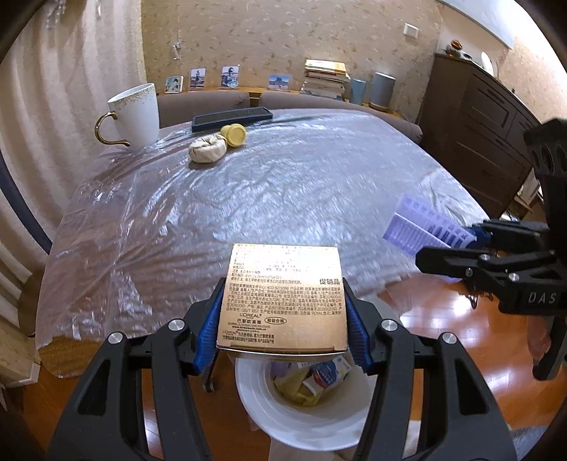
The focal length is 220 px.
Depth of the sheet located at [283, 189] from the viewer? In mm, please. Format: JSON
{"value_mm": 253}
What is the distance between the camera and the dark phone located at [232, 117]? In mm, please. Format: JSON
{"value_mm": 365}
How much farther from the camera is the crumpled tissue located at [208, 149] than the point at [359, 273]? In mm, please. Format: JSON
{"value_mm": 86}
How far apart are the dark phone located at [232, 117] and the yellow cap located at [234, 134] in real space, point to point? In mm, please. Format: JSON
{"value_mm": 94}
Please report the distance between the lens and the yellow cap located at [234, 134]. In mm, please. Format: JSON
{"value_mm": 303}
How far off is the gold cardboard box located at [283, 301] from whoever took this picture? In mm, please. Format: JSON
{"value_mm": 97}
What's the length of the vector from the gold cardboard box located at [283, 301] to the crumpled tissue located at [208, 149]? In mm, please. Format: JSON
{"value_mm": 247}
